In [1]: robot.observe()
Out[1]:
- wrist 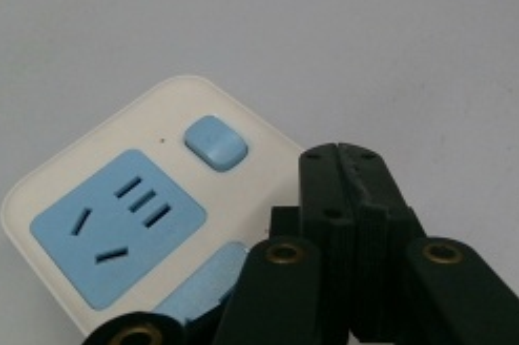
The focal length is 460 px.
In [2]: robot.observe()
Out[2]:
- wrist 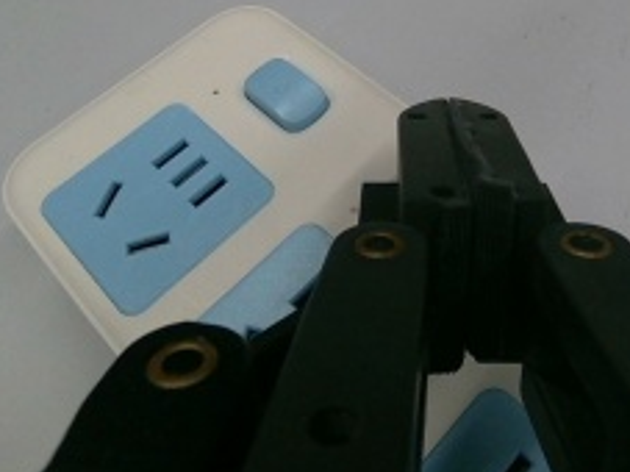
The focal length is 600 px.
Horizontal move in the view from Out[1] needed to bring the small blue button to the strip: left.
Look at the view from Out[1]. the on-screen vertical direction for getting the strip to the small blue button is up
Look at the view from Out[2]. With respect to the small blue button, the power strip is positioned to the left in the frame.
